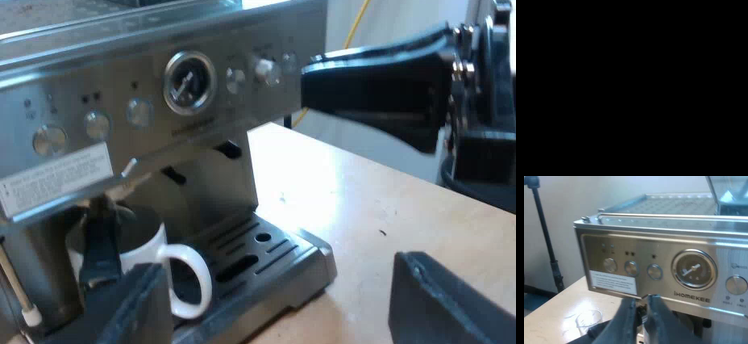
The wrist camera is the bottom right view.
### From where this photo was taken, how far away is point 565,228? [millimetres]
1398 millimetres, roughly.

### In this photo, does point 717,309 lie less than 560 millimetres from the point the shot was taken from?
Yes

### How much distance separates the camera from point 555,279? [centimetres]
Its depth is about 128.5 centimetres.

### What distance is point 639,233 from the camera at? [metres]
Point 639,233 sits about 0.236 metres away.

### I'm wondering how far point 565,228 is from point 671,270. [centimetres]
That's roughly 129.2 centimetres.

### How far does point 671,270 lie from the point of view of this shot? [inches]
Depth: 9.3 inches.

